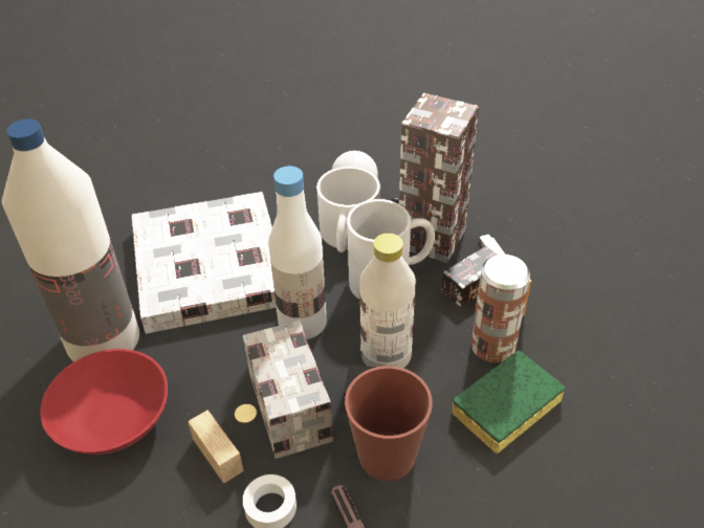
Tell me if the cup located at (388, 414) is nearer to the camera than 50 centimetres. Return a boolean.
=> false
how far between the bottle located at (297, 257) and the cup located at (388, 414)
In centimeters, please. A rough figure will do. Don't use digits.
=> twenty centimetres
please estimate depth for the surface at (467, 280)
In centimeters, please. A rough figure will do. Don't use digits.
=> ninety-eight centimetres
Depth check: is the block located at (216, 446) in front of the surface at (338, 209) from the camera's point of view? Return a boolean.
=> true
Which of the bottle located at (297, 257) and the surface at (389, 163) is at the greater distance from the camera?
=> the surface at (389, 163)
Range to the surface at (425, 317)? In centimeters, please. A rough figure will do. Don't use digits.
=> ninety-eight centimetres
